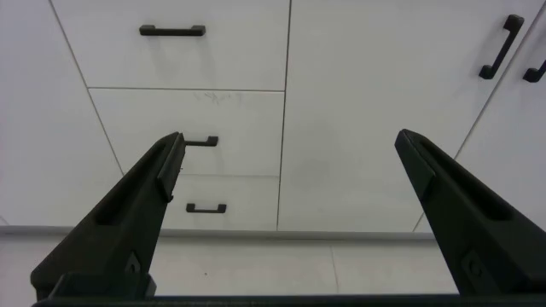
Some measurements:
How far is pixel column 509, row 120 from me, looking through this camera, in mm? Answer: Looks like 563 mm.
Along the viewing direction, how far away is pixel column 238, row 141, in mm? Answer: Estimated at 590 mm.
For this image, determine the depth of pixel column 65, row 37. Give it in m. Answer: Approximately 0.474 m.
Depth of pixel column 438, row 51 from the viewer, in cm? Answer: Depth: 47.5 cm.
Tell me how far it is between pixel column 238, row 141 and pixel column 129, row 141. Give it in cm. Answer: Looks like 24.1 cm.
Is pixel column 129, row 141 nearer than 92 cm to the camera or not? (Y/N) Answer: Y.
